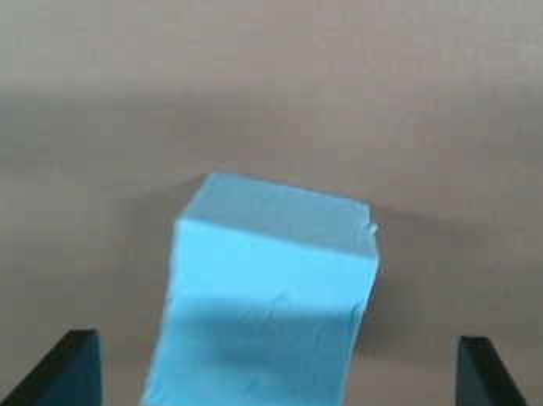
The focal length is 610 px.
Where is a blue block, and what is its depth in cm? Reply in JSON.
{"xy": [268, 331], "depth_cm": 17.3}
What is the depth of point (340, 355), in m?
0.17
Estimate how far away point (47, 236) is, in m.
0.23
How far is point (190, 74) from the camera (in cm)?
21.6
